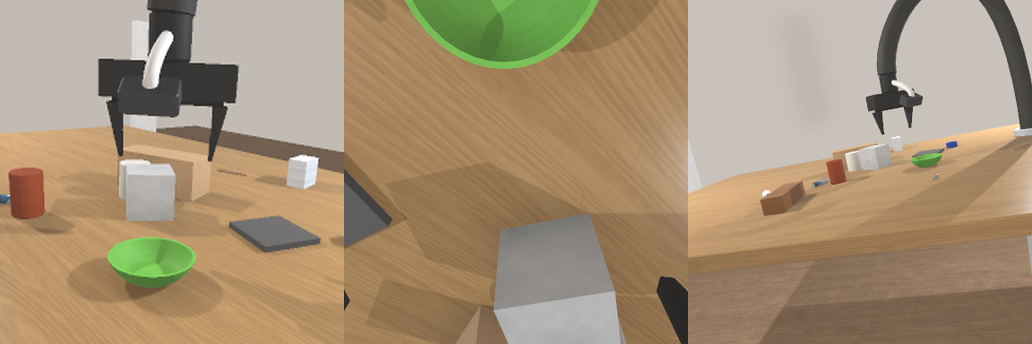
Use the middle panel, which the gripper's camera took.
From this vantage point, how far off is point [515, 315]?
6.2 in.
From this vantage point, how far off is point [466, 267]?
9.1 in.
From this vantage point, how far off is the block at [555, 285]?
6.3 in.
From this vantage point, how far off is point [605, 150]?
7.1 in.
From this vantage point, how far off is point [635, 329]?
10.6 in.
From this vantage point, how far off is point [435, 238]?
8.5 in.
